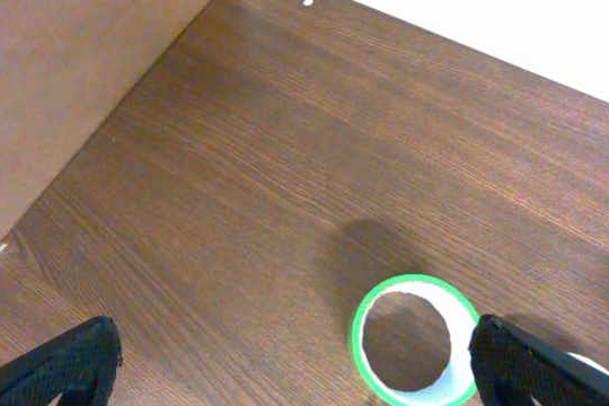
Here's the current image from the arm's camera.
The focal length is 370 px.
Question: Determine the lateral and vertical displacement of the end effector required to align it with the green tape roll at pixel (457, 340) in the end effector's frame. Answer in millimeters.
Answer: Right: 125 mm, then down: 148 mm.

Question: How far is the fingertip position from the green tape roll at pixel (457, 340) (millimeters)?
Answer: Approximately 238 mm.

